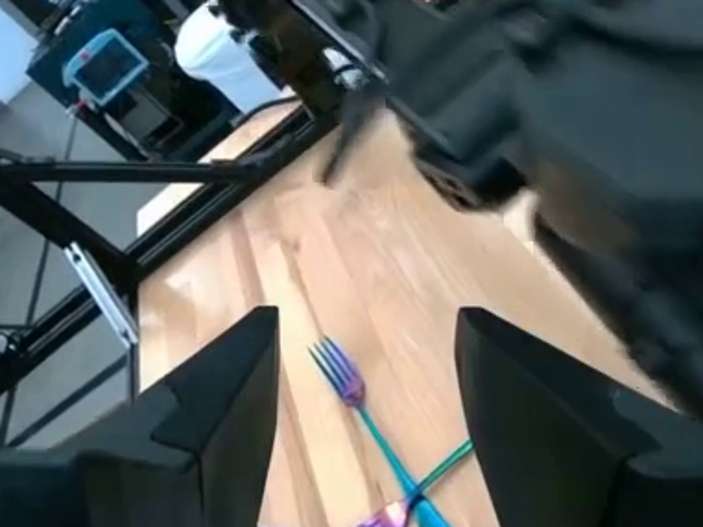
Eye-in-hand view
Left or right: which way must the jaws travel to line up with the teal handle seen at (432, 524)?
right
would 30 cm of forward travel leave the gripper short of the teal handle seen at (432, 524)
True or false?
False
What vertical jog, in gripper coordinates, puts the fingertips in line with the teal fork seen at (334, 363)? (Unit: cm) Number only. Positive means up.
-24.2
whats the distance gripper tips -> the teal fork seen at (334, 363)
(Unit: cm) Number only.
42.4
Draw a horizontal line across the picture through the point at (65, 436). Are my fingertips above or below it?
Above
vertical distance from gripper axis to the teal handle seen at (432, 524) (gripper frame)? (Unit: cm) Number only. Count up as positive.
-26.1
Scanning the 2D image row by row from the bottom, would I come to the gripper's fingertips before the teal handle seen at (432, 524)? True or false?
False
